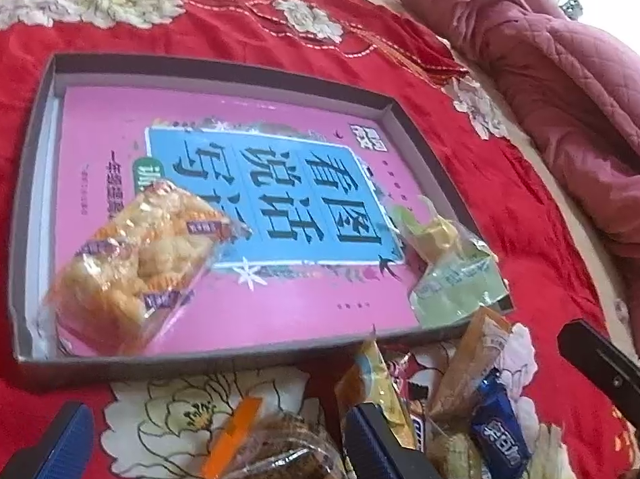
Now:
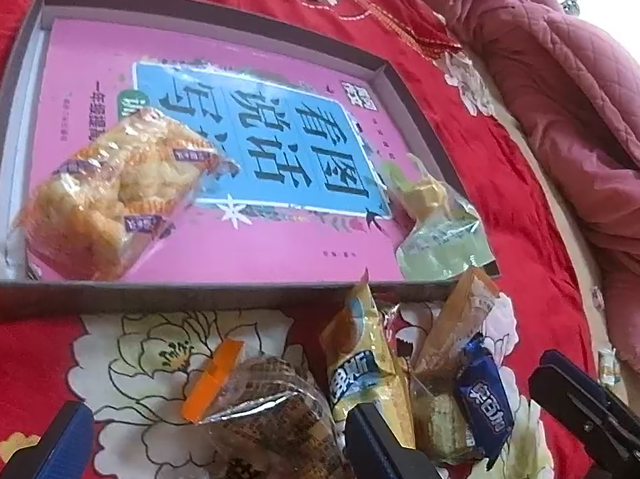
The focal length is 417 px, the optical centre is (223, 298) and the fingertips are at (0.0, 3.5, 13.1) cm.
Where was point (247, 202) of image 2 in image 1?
[261, 263]
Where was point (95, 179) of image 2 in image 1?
[115, 259]
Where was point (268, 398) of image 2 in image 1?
[281, 455]
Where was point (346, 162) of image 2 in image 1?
[358, 209]
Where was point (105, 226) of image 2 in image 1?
[126, 304]
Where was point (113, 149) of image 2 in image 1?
[130, 227]
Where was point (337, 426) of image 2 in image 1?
[348, 477]
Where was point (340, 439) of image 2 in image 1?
out of view
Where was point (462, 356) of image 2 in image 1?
[476, 394]
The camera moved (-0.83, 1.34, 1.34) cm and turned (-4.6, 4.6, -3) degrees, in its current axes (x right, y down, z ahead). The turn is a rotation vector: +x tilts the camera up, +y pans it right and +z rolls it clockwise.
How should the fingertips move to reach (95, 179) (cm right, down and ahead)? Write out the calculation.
In image 1: (115, 259)
Lens distortion: too large to triangulate
Depth by eye ~ 15.3 cm
Right of the camera ~ -5.0 cm
Down from the camera ~ -4.7 cm
Offset = (right, down, depth) - fingertips = (-5.0, -4.7, 15.3) - (0.0, 3.5, 13.1) = (-5.0, -8.2, 2.2) cm
Between the fingers? no
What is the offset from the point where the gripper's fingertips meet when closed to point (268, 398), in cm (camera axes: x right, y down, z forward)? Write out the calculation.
In image 1: (281, 455)
Lens distortion: too large to triangulate
Depth by eye ~ 13.9 cm
Right of the camera = (x - centre x) * depth / focal length = (268 - 223) * 13.9 / 417 = 1.5 cm
Down from the camera = (y - centre y) * depth / focal length = (398 - 298) * 13.9 / 417 = 3.3 cm
Offset = (right, down, depth) - fingertips = (1.5, 3.3, 13.9) - (0.0, 3.5, 13.1) = (1.5, -0.2, 0.8) cm
Between the fingers? maybe
